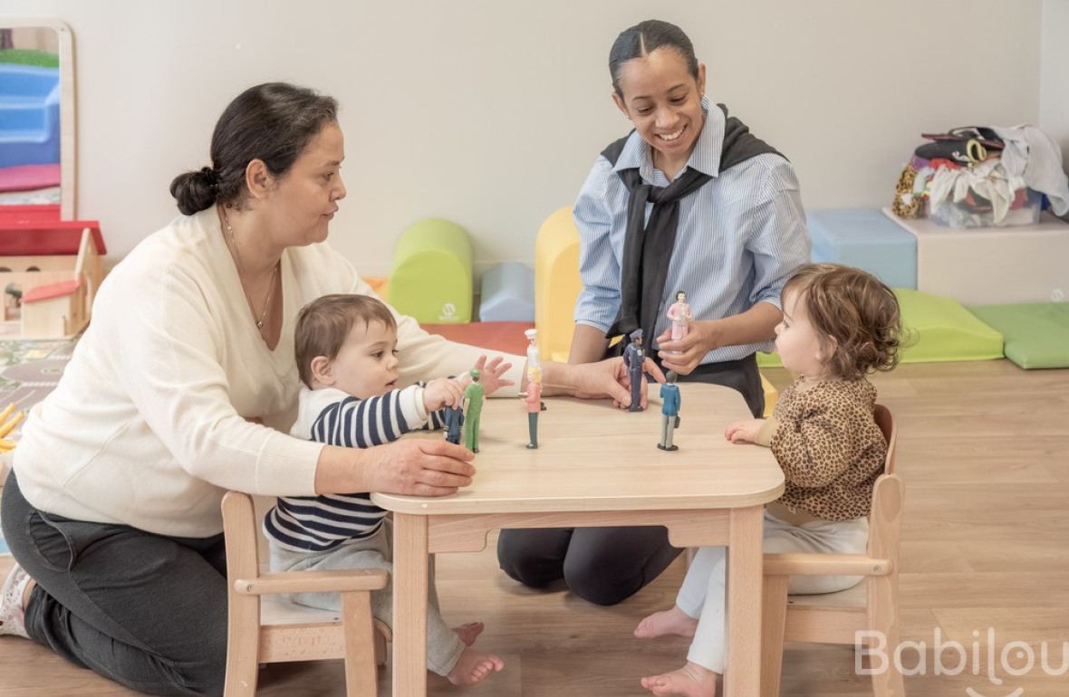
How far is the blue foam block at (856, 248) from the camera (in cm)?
475.8
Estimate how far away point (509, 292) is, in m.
4.81
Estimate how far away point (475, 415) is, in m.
2.16
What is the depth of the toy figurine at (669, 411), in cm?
217.8
